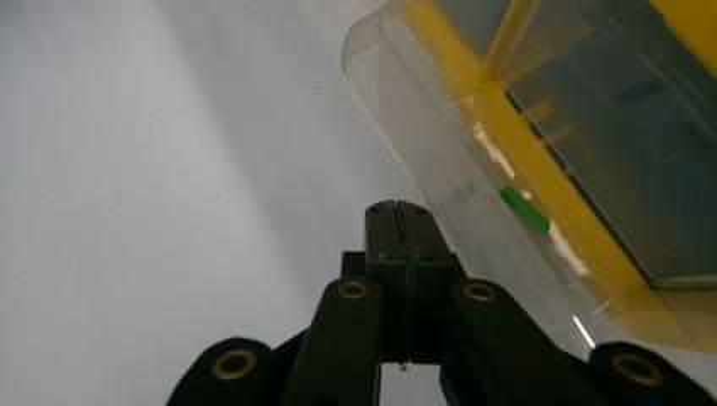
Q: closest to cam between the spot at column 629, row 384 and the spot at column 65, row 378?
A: Of the spot at column 629, row 384 and the spot at column 65, row 378, the camera is closer to the spot at column 629, row 384.
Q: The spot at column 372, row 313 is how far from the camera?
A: From where the picture was taken, the spot at column 372, row 313 is about 0.067 meters away.
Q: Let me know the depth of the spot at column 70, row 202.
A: The z-distance from the camera to the spot at column 70, row 202 is 0.202 meters.
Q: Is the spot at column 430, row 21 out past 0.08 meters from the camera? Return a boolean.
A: true
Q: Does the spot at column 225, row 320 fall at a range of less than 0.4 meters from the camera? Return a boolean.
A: true
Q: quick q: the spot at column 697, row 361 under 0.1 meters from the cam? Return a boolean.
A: false
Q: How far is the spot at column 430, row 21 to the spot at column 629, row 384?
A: Going straight from the spot at column 430, row 21 to the spot at column 629, row 384 covers 0.185 meters.
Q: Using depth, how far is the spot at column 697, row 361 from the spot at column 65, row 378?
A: Measured in 3D, the distance from the spot at column 697, row 361 to the spot at column 65, row 378 is 0.298 meters.
